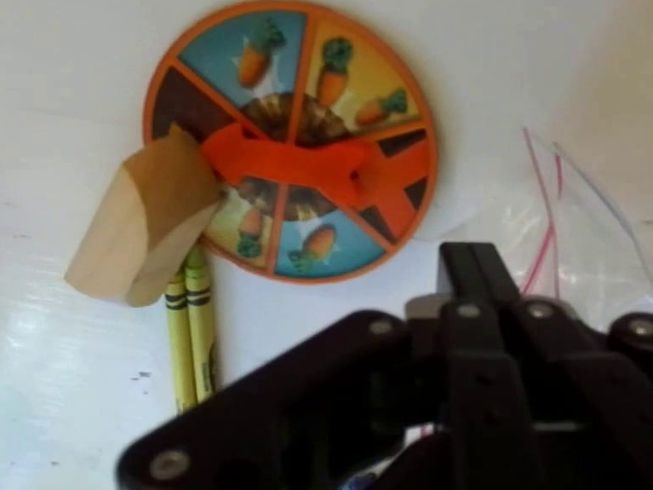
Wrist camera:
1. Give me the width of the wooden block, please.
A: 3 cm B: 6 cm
A
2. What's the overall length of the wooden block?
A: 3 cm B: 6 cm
B
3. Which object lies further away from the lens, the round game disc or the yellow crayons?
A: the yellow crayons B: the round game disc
A
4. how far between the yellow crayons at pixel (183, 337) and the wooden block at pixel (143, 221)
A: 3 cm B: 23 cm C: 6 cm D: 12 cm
C
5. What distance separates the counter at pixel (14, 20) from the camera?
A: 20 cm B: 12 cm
A
